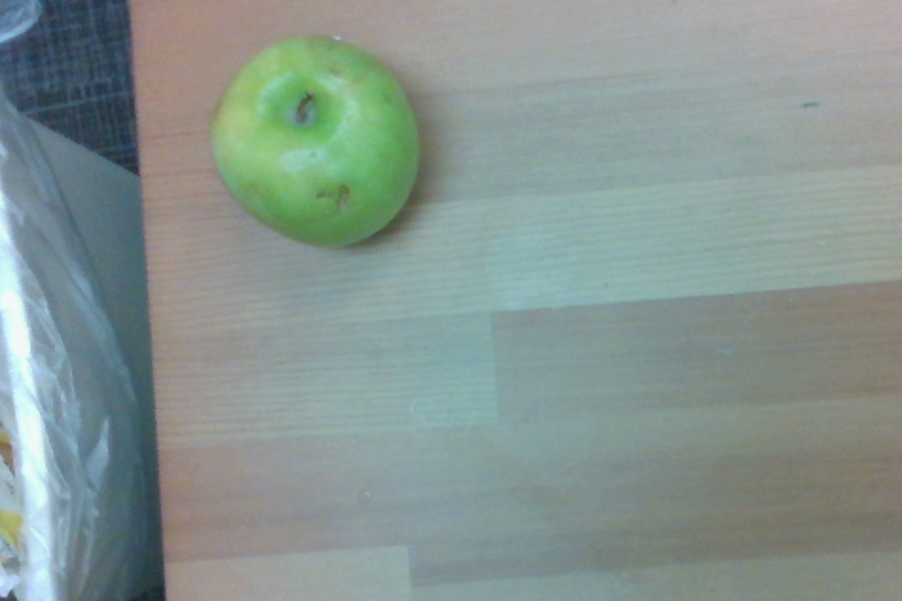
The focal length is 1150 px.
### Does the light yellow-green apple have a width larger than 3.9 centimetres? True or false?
true

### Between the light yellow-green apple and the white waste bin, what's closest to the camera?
the light yellow-green apple

